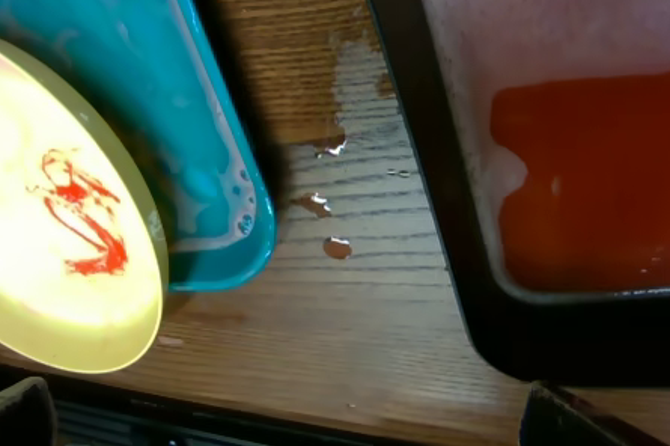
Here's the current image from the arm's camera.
1. Looking at the image, how far left or right of the fingertips is the light blue plate located at (97, 12) (m)?
left by 0.069 m
2. Quick check: fingertips to the light blue plate located at (97, 12), along the approach axis, how far (m)?
0.121 m
